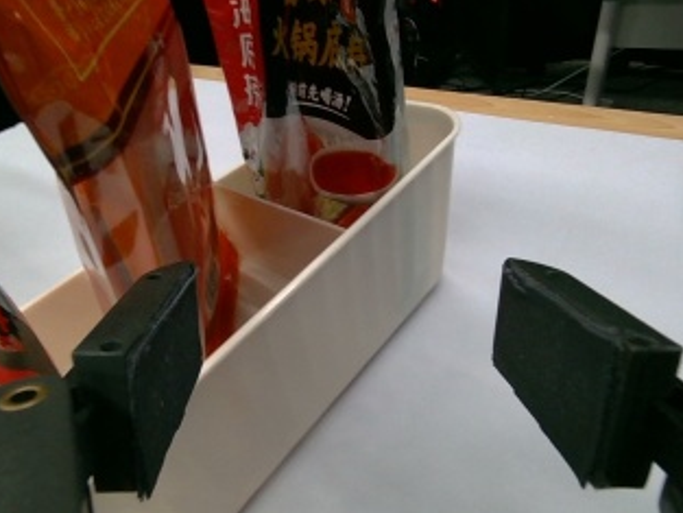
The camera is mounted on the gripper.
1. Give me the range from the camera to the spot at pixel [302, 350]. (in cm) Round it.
17 cm from the camera.
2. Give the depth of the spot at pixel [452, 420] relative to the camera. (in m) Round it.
Close to 0.21 m.
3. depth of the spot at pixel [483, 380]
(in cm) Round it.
It's 22 cm away.
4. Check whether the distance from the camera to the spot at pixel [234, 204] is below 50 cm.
Yes
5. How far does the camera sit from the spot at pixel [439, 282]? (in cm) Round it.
I'd say 27 cm.
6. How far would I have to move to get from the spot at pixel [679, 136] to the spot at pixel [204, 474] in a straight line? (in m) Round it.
Straight line: 0.40 m.
